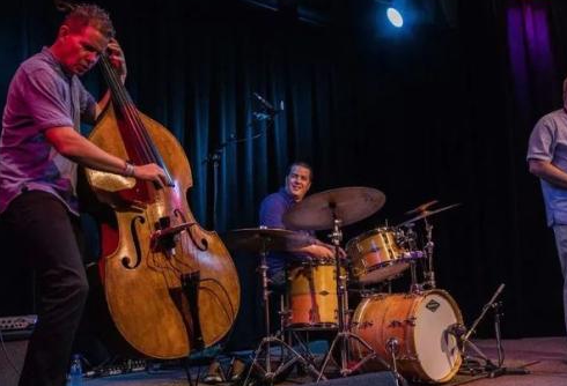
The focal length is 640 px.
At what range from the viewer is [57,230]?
2638 mm

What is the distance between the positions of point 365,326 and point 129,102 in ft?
7.09

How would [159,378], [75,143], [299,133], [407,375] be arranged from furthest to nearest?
1. [299,133]
2. [159,378]
3. [407,375]
4. [75,143]

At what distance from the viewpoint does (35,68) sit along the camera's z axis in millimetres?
2744

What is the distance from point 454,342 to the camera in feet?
13.5

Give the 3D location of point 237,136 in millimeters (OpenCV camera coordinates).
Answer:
(-463, -571, 6541)

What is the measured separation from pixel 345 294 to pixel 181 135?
107 inches

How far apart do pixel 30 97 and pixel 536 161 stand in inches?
135

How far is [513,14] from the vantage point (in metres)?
7.41

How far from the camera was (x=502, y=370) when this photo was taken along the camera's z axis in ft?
13.3

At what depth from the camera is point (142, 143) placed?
2991 mm

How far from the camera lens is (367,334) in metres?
4.16

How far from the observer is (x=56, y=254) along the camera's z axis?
2.60 m

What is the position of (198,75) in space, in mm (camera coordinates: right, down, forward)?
(-830, -1150, 6328)

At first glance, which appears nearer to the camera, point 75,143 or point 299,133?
point 75,143

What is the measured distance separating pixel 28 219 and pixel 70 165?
14.1 inches

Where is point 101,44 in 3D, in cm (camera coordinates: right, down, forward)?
(-81, -66, 291)

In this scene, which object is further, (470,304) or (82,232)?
(470,304)

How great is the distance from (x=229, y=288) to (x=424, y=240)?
15.6 ft

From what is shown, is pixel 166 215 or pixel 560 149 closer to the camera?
pixel 166 215

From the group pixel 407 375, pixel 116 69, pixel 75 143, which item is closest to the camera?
pixel 75 143

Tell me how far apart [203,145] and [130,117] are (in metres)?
3.18

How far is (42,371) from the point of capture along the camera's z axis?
253cm
